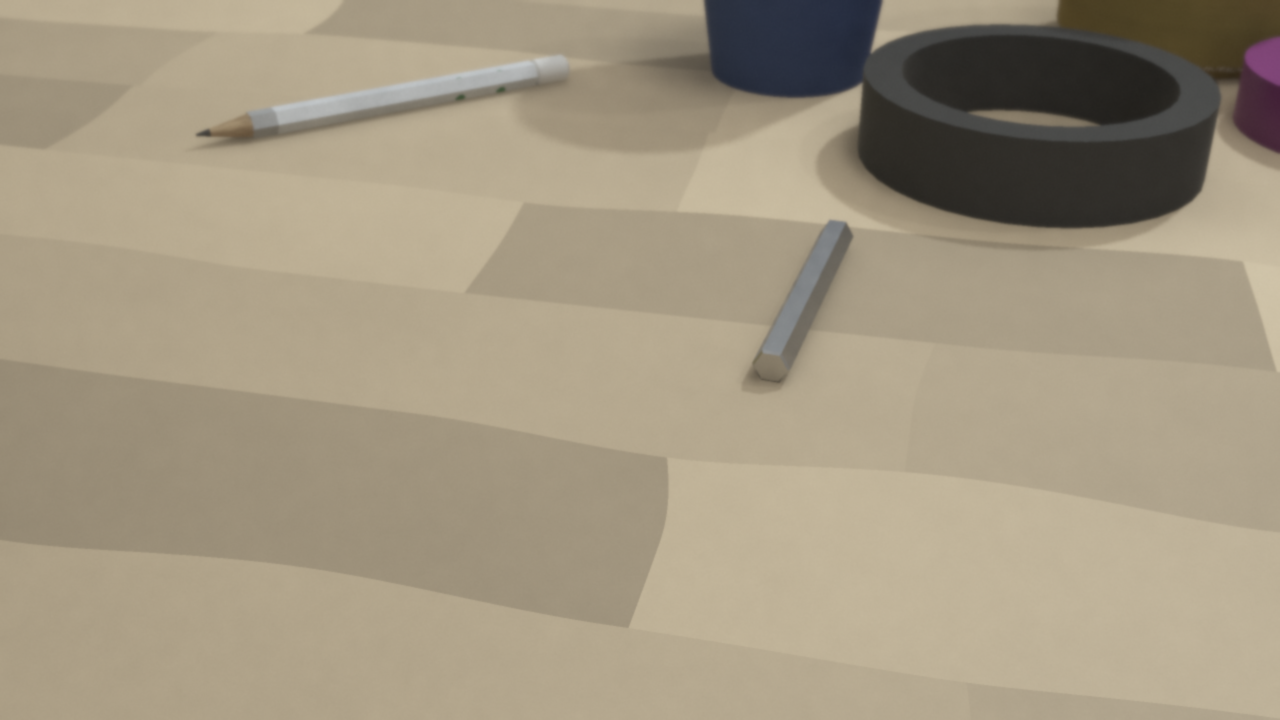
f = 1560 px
depth reading for the pencil at <391, 98> (centimeters) = 46.9
depth reading for the point at <1130, 120> (centimeters) = 45.9
depth reading for the point at <497, 80> (centimeters) = 48.5
depth reading for the point at <719, 20> (centimeters) = 48.6
